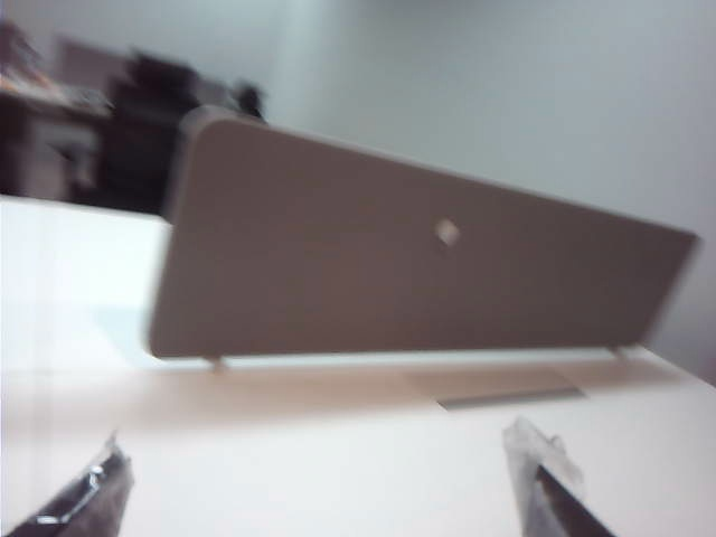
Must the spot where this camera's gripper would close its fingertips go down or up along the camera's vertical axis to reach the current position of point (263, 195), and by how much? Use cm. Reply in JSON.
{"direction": "up", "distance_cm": 13.1}

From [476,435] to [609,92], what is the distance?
4.652 ft

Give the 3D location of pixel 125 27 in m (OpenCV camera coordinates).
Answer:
(-1.837, -1.845, 3.880)

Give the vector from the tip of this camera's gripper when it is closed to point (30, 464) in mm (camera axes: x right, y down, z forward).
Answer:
(-301, 142, 374)

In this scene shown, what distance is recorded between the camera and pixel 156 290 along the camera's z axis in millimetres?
626

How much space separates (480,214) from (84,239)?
77.3 cm

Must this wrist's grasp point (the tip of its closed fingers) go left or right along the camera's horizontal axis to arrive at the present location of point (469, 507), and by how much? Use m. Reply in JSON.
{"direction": "right", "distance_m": 0.126}

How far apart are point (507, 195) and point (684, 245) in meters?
0.611

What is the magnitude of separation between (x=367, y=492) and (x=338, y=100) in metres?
3.078

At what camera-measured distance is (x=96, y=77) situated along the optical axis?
12.918 ft

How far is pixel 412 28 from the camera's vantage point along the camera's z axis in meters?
2.694

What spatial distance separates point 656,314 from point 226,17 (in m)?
3.897

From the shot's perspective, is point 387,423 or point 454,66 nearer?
point 387,423

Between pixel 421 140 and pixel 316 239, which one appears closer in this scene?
pixel 316 239

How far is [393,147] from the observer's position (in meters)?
2.755

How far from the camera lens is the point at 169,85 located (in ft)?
9.942

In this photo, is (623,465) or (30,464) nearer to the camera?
(30,464)

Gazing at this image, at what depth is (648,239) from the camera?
1.100 metres

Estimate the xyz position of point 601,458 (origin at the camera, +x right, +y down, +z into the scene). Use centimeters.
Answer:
(35.4, 28.5, 77.4)

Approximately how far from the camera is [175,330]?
659 mm

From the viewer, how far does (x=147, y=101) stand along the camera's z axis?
2964 millimetres

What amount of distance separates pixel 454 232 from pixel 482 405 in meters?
0.286

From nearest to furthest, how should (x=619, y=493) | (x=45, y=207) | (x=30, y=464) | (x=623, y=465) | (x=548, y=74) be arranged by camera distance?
(x=30, y=464) < (x=619, y=493) < (x=623, y=465) < (x=45, y=207) < (x=548, y=74)

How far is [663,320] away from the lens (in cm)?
151.6

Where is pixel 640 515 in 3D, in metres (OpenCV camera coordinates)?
(0.355, 0.320, 0.663)

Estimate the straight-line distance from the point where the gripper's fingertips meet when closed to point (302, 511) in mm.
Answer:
465

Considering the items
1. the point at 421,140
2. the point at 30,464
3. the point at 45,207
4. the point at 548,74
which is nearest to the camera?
the point at 30,464
